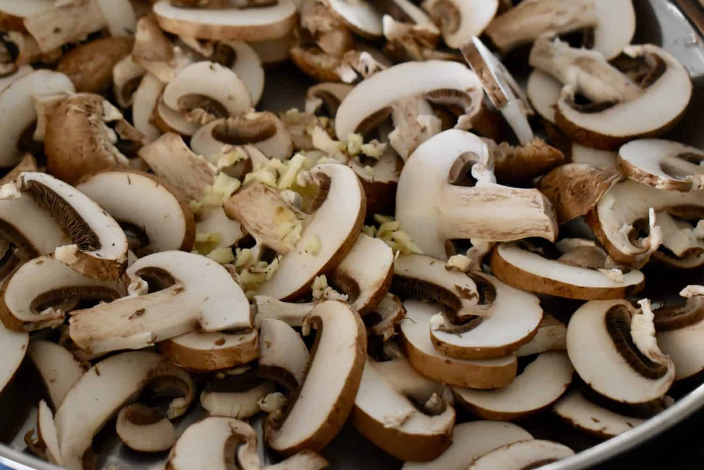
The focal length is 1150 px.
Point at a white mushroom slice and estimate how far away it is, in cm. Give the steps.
Position in the image: (164, 306)
Opposite edges: (71, 332), (236, 284)
Size in the image = sqrt((236 - 71)**2 + (332 - 284)**2) = 172 px
Physical size ~ 4.7 cm
Depth = focal length * physical size / size in the image = 1150 * 4.7 / 172 = 31.4 cm
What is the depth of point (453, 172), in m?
0.35
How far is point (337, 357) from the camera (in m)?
0.31
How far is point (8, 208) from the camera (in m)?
0.35
